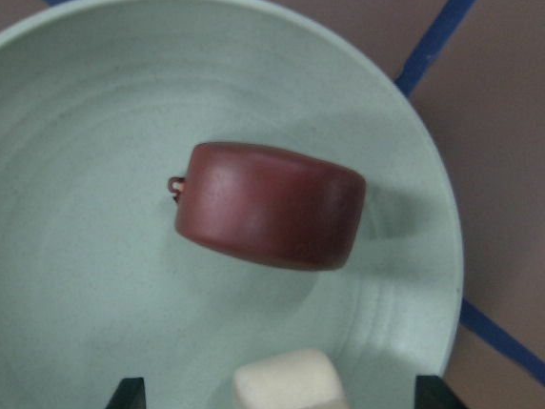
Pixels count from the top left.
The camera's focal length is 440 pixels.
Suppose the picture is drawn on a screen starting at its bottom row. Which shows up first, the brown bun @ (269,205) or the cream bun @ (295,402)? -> the cream bun
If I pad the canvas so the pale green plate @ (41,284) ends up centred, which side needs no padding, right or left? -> right
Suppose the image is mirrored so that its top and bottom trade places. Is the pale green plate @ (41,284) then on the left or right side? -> left
